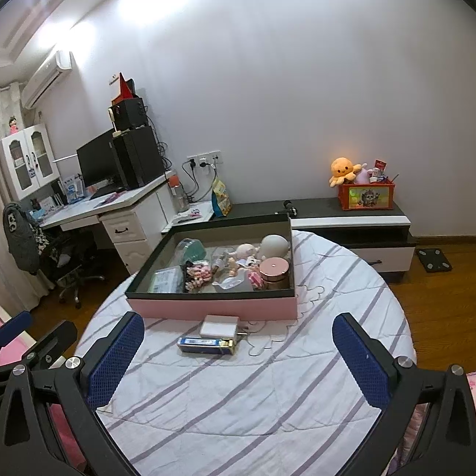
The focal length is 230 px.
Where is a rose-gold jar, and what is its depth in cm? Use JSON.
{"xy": [274, 273], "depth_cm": 31.7}
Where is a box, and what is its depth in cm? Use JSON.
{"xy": [374, 195], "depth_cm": 106.3}
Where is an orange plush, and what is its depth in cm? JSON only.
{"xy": [343, 171], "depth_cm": 107.8}
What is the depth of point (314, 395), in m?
0.203
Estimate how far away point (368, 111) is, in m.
0.970
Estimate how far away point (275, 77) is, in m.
1.006
